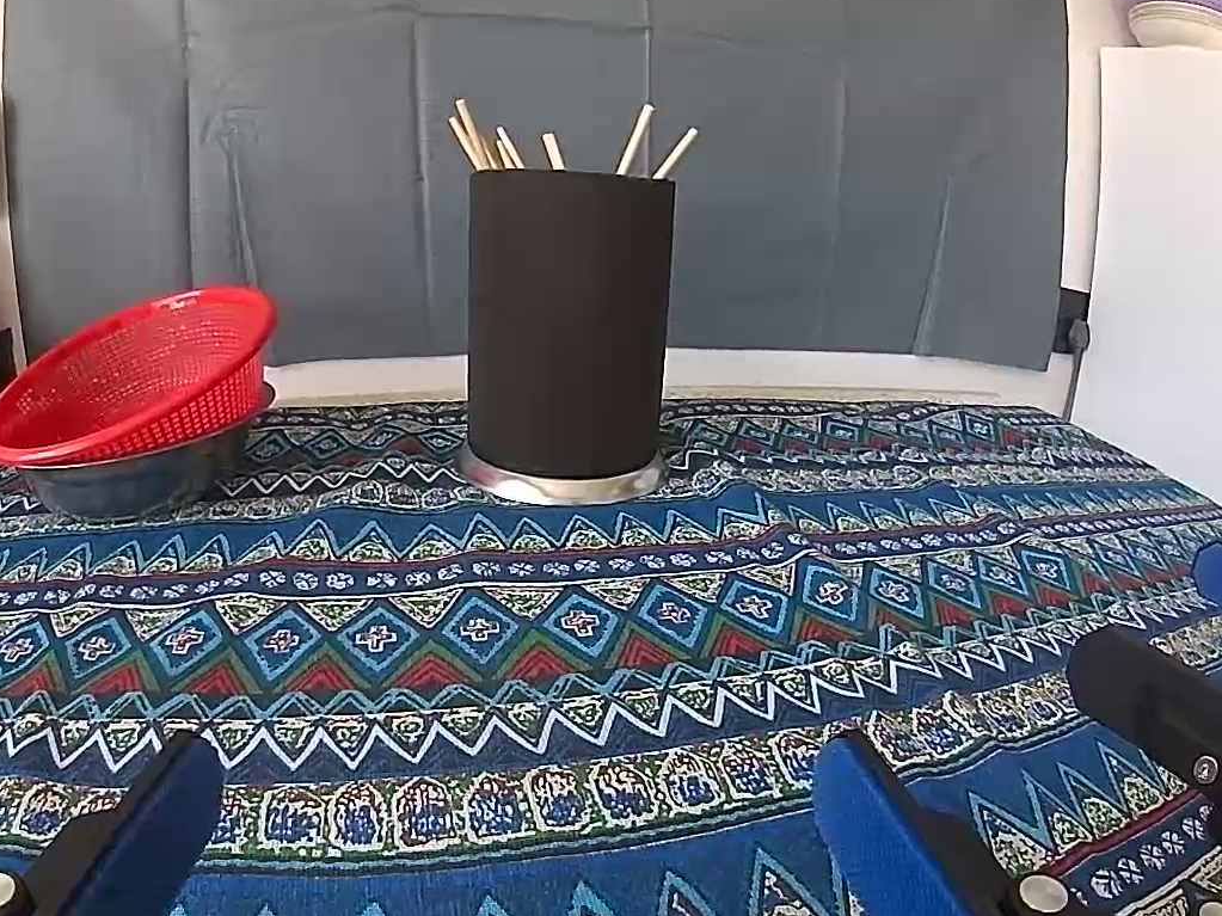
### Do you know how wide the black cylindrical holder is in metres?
0.10

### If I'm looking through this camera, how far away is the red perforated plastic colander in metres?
0.43

